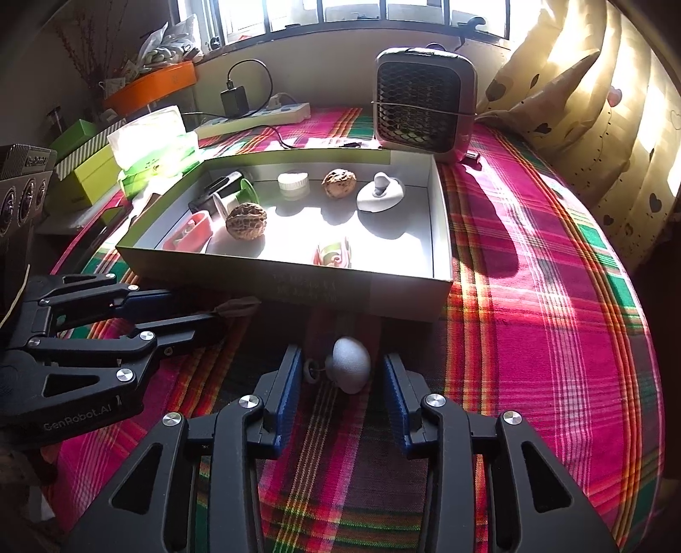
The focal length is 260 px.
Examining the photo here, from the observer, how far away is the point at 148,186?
0.272 meters

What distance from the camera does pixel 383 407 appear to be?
112mm

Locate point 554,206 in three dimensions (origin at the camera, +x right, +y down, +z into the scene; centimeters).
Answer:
(24.1, -8.9, 20.7)

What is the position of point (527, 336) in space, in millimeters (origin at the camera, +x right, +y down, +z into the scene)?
(112, 30, 124)

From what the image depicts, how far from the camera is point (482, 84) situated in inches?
14.38

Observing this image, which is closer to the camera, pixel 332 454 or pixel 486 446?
pixel 486 446

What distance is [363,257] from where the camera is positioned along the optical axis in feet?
0.557

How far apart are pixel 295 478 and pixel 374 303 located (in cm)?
9.5

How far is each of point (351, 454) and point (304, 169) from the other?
0.233m

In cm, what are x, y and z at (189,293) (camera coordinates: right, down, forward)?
(-9.5, 0.5, 14.9)

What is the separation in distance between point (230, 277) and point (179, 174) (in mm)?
260

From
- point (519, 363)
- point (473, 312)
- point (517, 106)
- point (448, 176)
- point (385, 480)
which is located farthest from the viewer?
point (517, 106)

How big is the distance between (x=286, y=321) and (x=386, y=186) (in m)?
0.121

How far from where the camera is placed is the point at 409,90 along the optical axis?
8.24 inches

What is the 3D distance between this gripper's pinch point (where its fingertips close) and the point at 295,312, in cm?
3.9

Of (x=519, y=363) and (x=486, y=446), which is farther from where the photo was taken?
(x=519, y=363)

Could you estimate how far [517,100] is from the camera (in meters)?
0.318

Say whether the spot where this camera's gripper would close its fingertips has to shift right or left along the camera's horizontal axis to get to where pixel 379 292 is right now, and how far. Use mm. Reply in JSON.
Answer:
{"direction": "right", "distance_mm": 19}

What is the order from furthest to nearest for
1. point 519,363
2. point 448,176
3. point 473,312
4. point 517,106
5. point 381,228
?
point 517,106
point 448,176
point 381,228
point 473,312
point 519,363

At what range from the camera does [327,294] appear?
136mm

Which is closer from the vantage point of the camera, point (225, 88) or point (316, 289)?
point (316, 289)

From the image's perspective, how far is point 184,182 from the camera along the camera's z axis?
22.0 cm

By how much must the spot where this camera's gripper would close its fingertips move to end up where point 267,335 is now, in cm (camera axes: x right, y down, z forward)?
(-4.0, -0.9, 1.2)

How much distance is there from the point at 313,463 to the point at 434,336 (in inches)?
3.49

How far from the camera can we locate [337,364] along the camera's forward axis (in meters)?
0.105

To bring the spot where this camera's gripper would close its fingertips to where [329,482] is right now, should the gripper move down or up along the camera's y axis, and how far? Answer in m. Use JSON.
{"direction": "down", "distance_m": 0.049}

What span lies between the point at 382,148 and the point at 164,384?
32.5cm
